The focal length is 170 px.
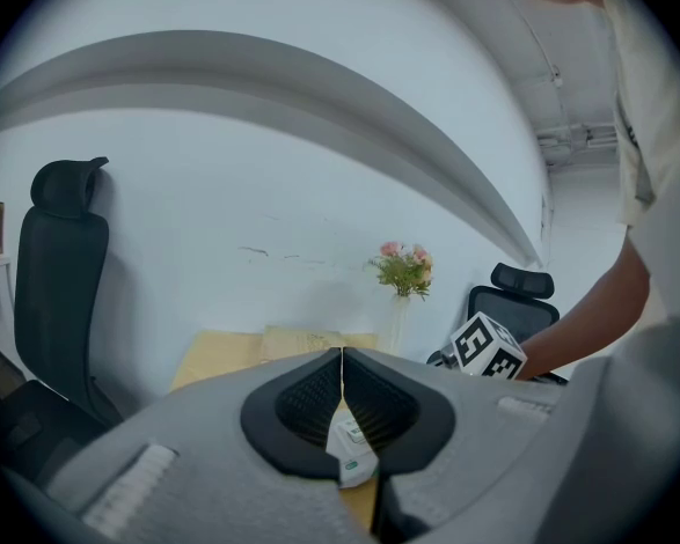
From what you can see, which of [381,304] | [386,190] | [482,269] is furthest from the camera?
[482,269]

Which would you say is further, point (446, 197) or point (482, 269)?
point (482, 269)

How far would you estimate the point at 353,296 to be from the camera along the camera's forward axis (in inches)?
23.52

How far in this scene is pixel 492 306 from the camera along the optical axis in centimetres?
78.3

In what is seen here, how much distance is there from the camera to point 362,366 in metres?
0.085

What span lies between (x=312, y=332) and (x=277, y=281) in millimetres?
179

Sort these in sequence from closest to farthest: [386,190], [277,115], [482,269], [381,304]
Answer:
[277,115]
[386,190]
[381,304]
[482,269]

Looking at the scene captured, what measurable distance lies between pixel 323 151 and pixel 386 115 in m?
0.232

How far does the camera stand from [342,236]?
21.03 inches

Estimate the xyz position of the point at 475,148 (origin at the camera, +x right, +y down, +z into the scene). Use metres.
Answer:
(0.540, -0.487, 0.492)

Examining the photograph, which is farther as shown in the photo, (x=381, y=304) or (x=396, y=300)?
(x=381, y=304)

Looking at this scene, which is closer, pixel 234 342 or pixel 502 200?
pixel 234 342

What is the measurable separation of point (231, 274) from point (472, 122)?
105.0cm

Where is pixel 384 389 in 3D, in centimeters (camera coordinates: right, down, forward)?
(1.9, 5.3, 6.9)

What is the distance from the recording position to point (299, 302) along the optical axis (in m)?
0.526

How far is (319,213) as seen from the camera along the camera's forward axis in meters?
0.490

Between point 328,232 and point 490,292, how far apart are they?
0.968 m

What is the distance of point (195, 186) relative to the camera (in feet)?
1.134

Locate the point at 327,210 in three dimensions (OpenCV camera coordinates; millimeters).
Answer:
(-38, -184, 497)

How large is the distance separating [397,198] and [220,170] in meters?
0.566

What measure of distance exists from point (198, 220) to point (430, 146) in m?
0.778

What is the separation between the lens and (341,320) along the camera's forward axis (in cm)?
59.6

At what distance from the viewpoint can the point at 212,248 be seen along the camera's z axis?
15.77 inches
